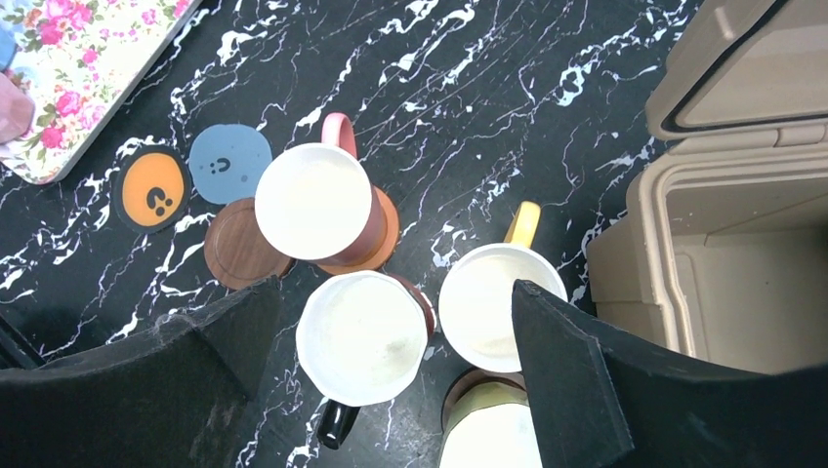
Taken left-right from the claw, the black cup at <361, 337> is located 0.025 m left.
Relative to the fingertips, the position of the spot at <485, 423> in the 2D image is lower.
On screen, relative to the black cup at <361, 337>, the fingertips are higher.
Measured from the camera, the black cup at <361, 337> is 0.271 m away.
